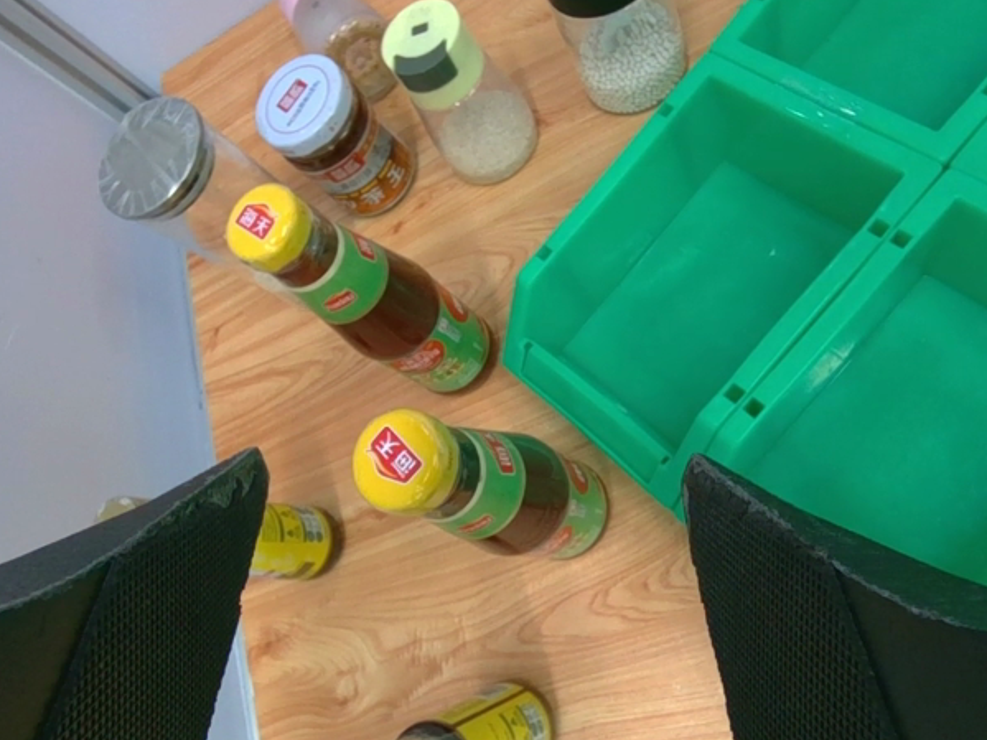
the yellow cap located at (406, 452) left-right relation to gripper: left
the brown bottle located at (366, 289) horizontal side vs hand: left
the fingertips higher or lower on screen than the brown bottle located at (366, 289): lower
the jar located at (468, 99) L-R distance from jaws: left 0.3 inches
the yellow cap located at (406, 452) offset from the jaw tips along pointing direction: 1.6 inches
